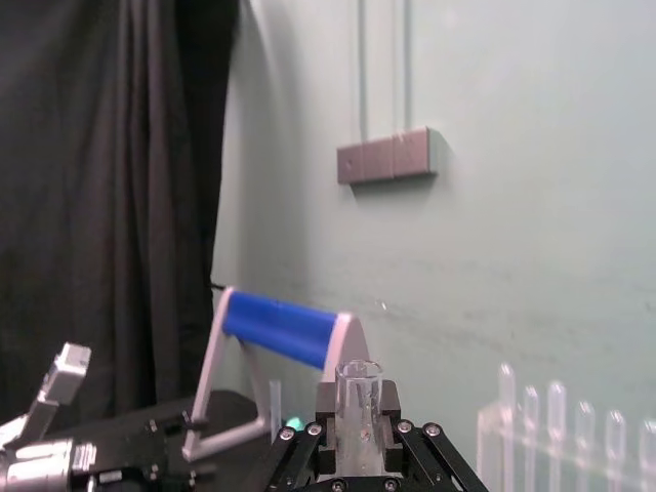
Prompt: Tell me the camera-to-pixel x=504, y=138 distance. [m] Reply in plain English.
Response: The z-distance from the camera to pixel x=504, y=138 is 0.711 meters.

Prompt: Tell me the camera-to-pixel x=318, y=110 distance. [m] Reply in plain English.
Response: The z-distance from the camera to pixel x=318, y=110 is 1.080 meters.

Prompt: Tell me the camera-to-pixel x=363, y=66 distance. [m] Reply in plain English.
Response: The z-distance from the camera to pixel x=363, y=66 is 0.952 meters.

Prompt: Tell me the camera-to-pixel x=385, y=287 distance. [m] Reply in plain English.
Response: The z-distance from the camera to pixel x=385, y=287 is 0.928 meters.

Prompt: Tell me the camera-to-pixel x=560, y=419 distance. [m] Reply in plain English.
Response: The z-distance from the camera to pixel x=560, y=419 is 0.377 meters.

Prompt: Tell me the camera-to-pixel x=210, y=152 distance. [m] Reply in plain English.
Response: The z-distance from the camera to pixel x=210, y=152 is 1.279 meters.

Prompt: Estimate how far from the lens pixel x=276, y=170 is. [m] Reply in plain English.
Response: Looking through the camera, pixel x=276, y=170 is about 1.235 meters away.

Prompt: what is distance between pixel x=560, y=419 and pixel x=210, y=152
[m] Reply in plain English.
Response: The distance of pixel x=560, y=419 from pixel x=210, y=152 is about 1.184 meters.

